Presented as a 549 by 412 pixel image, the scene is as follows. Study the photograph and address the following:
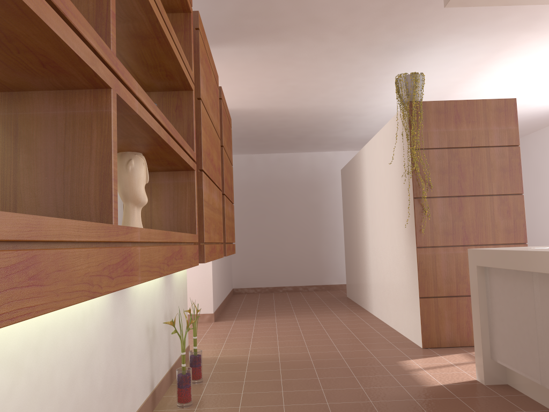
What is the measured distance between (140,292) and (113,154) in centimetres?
164

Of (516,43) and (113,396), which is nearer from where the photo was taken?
(113,396)

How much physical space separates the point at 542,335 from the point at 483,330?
0.58 meters

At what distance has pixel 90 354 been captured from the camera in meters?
1.74

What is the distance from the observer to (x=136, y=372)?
2.31 meters

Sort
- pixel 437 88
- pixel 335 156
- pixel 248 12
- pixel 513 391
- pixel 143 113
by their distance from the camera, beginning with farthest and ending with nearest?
1. pixel 335 156
2. pixel 437 88
3. pixel 248 12
4. pixel 513 391
5. pixel 143 113

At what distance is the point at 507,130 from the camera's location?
12.8ft

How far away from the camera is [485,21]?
3610 millimetres

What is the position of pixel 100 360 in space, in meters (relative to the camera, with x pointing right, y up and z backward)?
(-0.67, -0.59, -1.83)

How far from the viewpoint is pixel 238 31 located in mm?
3627

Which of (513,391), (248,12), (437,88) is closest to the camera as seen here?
(513,391)

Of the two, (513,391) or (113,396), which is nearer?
(113,396)

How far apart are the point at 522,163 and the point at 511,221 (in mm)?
4834

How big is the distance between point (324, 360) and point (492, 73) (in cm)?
332

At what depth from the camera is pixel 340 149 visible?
28.0ft

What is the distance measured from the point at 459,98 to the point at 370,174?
4.69 feet

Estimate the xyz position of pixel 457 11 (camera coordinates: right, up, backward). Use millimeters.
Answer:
(1320, 1406, -3439)

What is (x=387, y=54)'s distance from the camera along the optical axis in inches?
166

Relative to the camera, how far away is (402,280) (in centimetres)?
429

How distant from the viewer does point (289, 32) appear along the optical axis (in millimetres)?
3688

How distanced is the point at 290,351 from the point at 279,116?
325 centimetres

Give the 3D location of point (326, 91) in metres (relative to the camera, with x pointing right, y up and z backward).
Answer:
(0.57, 1.24, -5.17)
